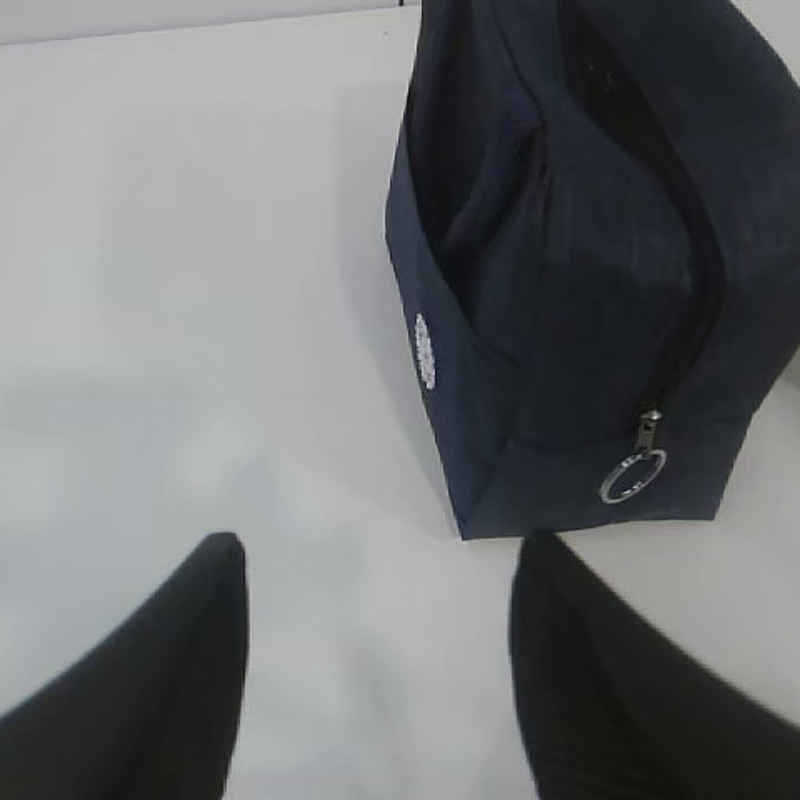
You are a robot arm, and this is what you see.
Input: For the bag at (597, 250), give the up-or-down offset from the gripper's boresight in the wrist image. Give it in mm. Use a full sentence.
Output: The TCP, moving up or down in the tool frame to center on the bag at (597, 250), needs to go 19 millimetres up.
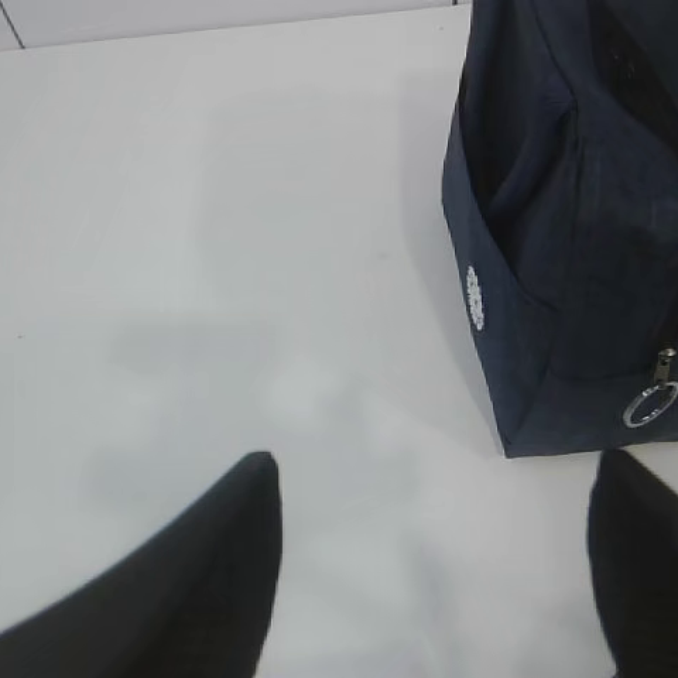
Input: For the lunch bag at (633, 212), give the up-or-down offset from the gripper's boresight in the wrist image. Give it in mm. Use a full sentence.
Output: The TCP, moving up or down in the tool frame to center on the lunch bag at (633, 212), needs to go 19 millimetres up.
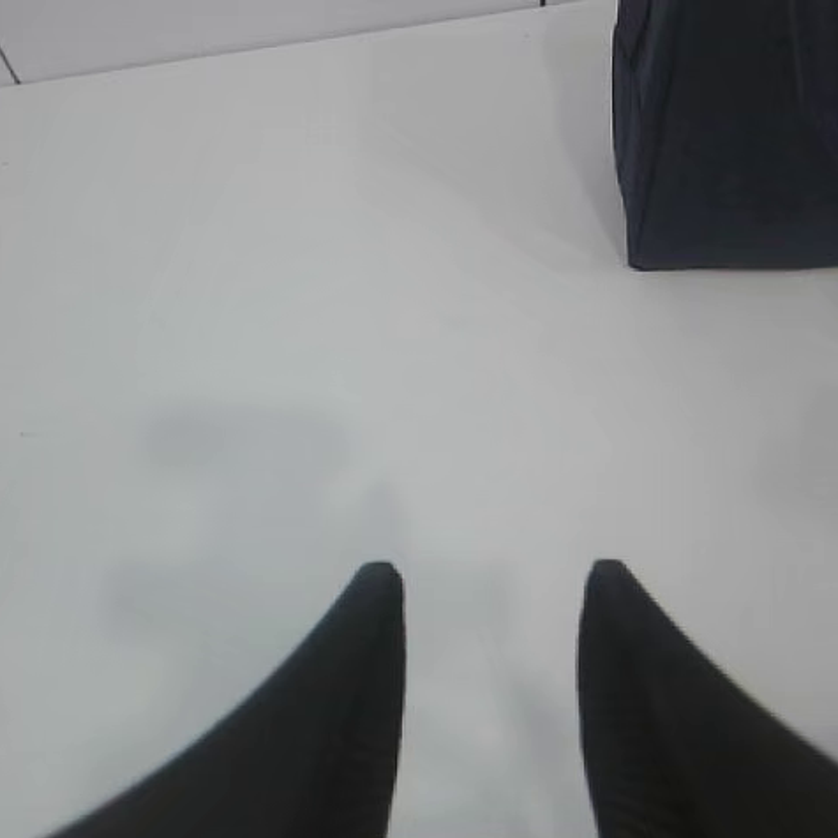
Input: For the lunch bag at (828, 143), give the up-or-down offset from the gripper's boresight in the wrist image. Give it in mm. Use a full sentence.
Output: The TCP, moving up or down in the tool frame to center on the lunch bag at (828, 143), needs to go 44 millimetres up.
